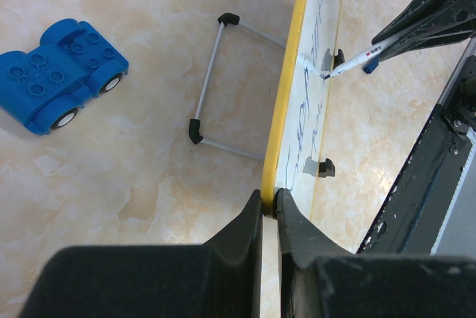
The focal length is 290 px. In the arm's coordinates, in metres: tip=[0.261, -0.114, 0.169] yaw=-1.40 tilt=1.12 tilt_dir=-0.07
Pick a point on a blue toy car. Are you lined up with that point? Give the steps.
Blue toy car: pixel (55, 69)
Where the gripper would land, going straight down: (202, 205)
Gap right in the picture ~ -0.126 m
Gap up in the picture ~ 0.097 m
Picture right, in the arm's axes = (cos(yaw), sin(yaw)) = (cos(-1.40), sin(-1.40)) = (0.170, -0.985)
Picture up, in the arm's axes = (-sin(yaw), cos(yaw)) = (0.985, 0.170)
Move = gap right * picture right + gap up * picture up = -0.126 * (0.170, -0.985) + 0.097 * (0.985, 0.170) = (0.074, 0.141) m
Target = tip + move = (0.261, -0.114) + (0.074, 0.141) = (0.335, 0.027) m
Length of the move = sqrt(0.074**2 + 0.141**2) = 0.159 m
Lined up (within 0.02 m)? 0.159 >= 0.02, so no
